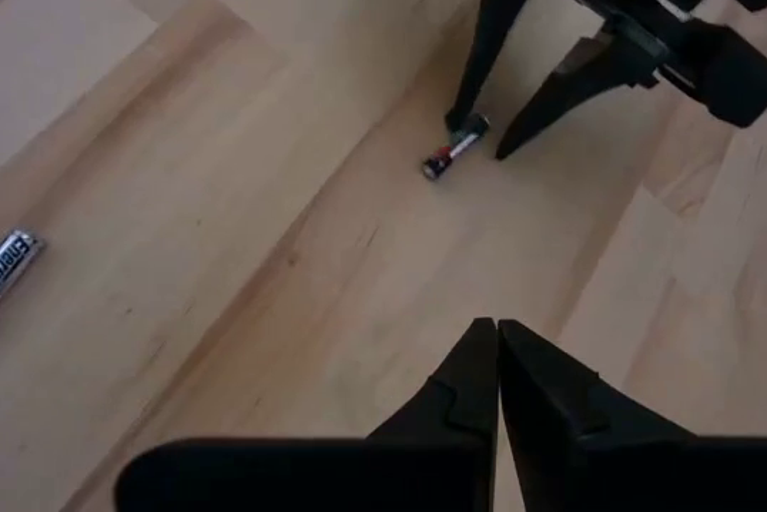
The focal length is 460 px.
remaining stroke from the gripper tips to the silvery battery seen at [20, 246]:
2 in.
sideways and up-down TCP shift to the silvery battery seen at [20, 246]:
6 in left and 0 in up.
